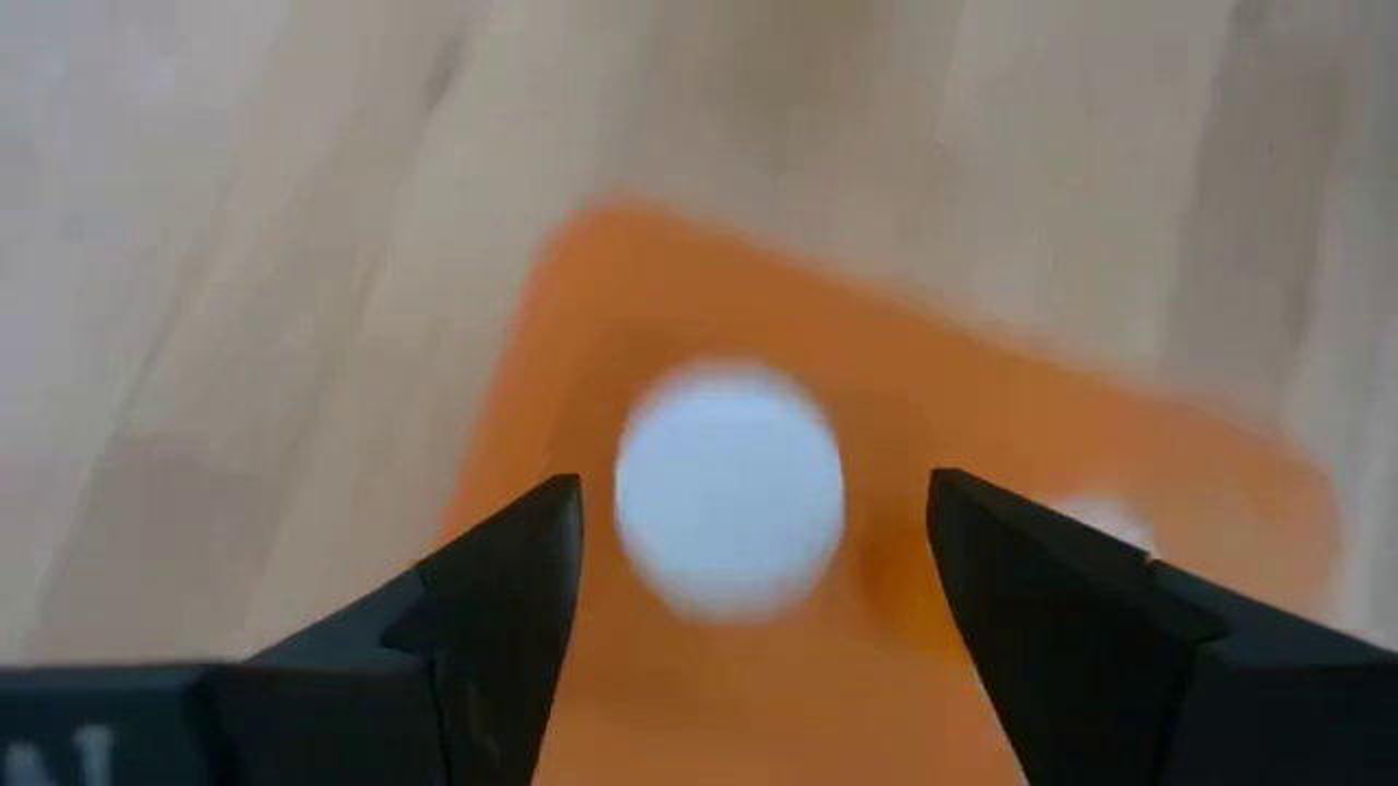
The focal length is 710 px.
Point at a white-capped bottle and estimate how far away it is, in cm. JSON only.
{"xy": [728, 485], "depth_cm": 12.5}
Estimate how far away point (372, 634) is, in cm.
6.0
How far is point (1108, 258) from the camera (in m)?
0.225
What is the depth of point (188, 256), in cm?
18.5
